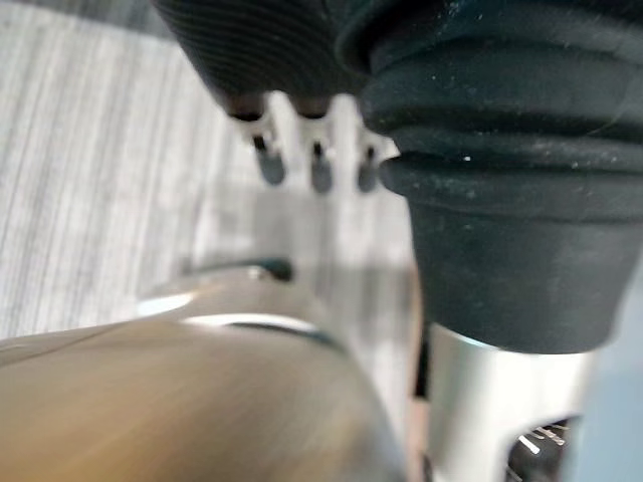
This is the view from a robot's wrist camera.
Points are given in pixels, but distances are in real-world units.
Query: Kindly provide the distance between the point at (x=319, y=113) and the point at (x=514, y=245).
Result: Best guess: 8.6 cm.
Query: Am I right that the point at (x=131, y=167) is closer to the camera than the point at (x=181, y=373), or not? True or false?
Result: false
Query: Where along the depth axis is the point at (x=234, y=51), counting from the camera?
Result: About 8.1 cm from the camera.
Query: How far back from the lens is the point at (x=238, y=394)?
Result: About 8.6 cm from the camera.
